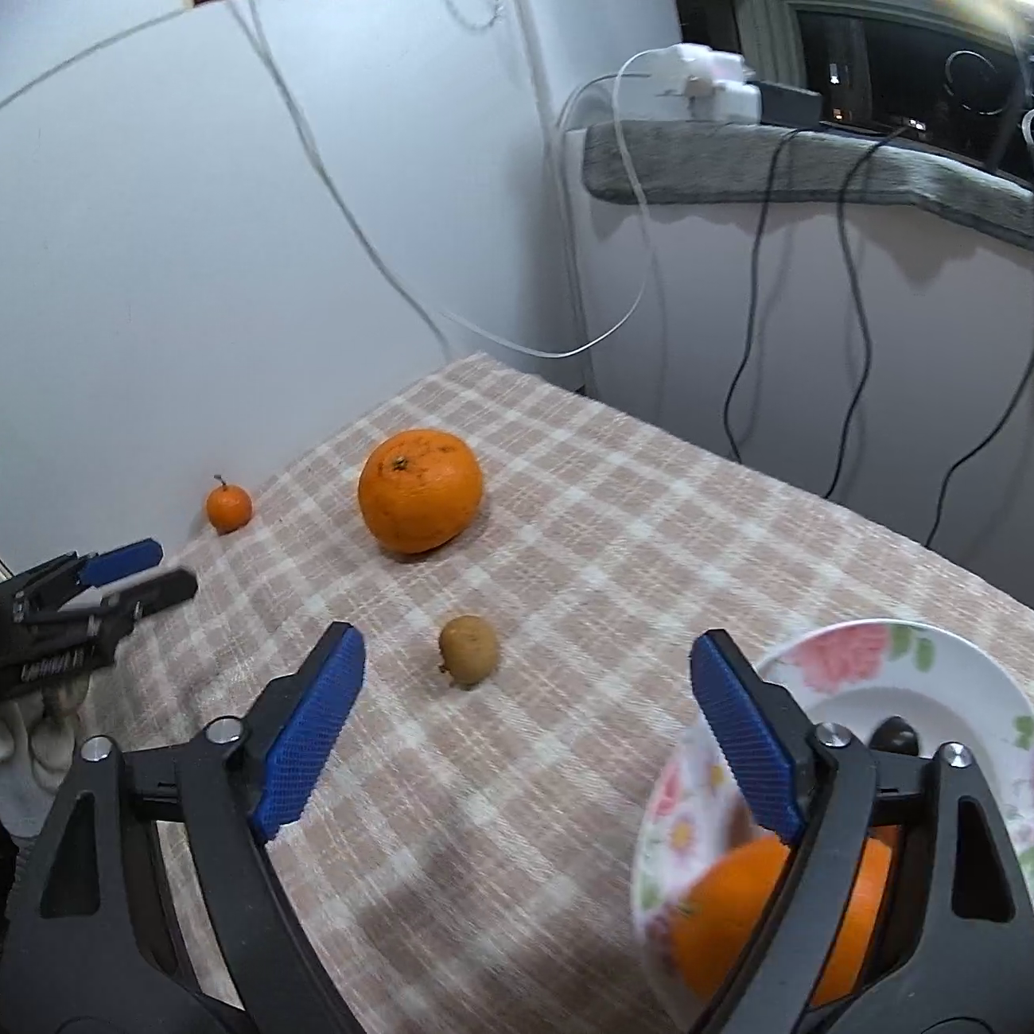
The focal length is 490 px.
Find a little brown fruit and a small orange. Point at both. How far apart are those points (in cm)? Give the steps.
Little brown fruit: pixel (469, 651), depth ≈ 20.3 cm
Small orange: pixel (229, 507), depth ≈ 31.4 cm
Gap in the image plane ≈ 20.1 cm
Depth gap = 31.4 - 20.3 = 11.1 cm
Distance = √(gap in the image plane² + depth gap²) = √(20.1² + 11.1²) = 23.0 cm
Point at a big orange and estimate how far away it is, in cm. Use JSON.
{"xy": [420, 490], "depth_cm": 24.7}
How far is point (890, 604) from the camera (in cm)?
19.0
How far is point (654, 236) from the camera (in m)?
0.41
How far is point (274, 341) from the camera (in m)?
0.33
